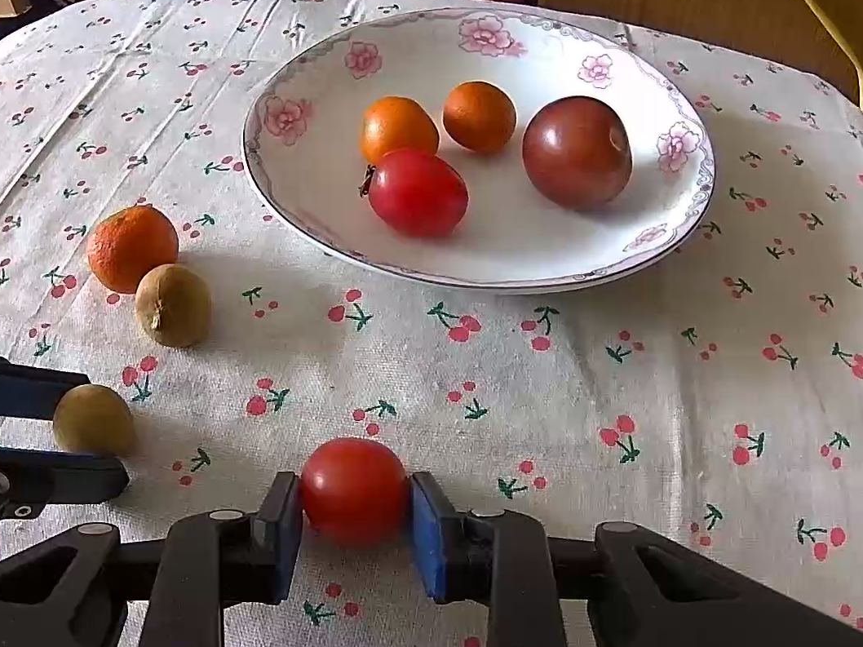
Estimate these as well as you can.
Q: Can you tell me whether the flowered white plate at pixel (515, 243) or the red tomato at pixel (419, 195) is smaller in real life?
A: the red tomato
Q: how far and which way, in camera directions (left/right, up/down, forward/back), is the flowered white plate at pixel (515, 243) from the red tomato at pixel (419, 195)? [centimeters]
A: 3.6 cm right, 1.4 cm down and 1.2 cm forward
